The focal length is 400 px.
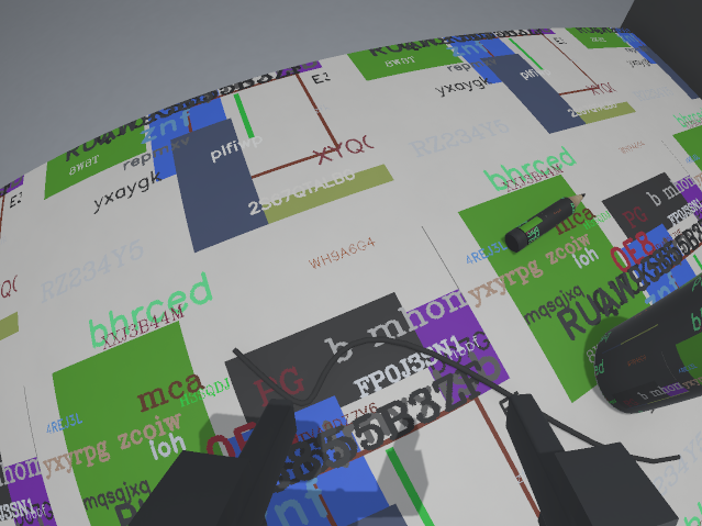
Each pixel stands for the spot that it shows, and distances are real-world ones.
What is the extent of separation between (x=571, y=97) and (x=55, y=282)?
51.8cm

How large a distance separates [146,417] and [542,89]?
457 millimetres

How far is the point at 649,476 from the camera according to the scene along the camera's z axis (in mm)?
199

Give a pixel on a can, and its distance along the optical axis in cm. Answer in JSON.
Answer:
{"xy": [692, 340], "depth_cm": 14.4}

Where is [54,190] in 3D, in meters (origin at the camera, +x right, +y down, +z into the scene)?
(-0.275, -0.065, 0.300)

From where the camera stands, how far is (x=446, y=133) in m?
0.328

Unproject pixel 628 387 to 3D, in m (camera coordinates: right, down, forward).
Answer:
(0.168, 0.077, 0.197)

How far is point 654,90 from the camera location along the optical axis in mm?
392

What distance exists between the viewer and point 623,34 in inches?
18.00

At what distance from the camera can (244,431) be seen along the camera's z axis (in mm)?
221

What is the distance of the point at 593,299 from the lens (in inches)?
10.25

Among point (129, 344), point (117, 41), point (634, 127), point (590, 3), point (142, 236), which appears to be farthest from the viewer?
point (590, 3)

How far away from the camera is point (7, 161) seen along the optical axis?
1.211m

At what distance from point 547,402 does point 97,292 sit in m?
0.322

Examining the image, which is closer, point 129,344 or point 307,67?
point 129,344

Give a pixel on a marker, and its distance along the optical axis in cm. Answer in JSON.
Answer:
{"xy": [542, 223], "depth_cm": 27.0}

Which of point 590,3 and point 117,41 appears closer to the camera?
point 117,41

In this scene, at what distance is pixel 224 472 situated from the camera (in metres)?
0.078

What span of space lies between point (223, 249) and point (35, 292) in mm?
169
